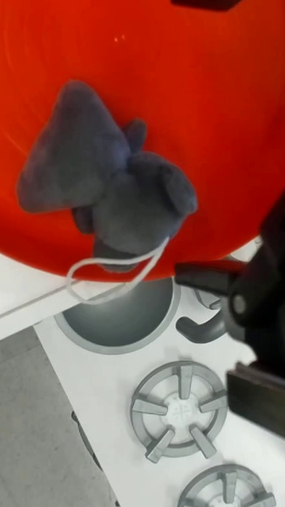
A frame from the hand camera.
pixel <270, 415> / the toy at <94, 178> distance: 9.6 centimeters
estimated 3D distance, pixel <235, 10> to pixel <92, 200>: 9.7 centimeters
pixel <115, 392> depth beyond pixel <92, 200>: 45.9 centimeters
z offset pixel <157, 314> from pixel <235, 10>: 43.5 centimeters
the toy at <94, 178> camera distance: 16.6 centimeters
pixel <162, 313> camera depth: 62.0 centimeters
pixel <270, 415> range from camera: 10.5 centimeters
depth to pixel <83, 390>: 62.0 centimeters
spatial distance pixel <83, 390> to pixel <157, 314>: 13.3 centimeters
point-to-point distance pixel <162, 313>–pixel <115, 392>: 11.6 centimeters
